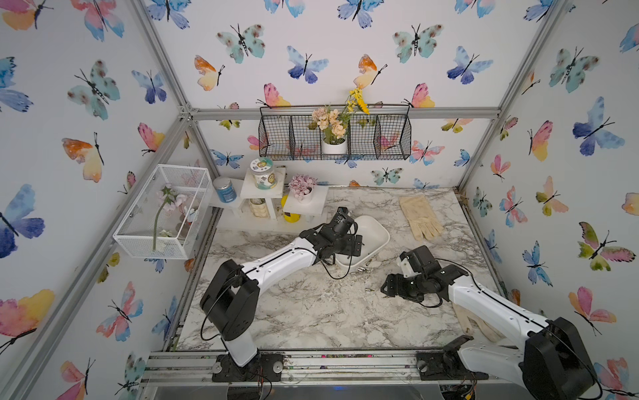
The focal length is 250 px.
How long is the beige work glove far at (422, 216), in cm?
22.9
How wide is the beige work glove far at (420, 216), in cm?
14.0
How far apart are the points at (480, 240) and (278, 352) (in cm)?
93.3
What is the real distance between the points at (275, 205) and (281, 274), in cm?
56.2
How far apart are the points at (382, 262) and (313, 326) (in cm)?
35.2
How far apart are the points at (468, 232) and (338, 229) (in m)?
0.70
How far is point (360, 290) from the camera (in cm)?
91.0
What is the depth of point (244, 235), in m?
1.06
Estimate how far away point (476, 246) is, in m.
1.03
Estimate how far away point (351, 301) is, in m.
0.89
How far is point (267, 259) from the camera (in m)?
0.52
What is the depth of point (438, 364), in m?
0.75
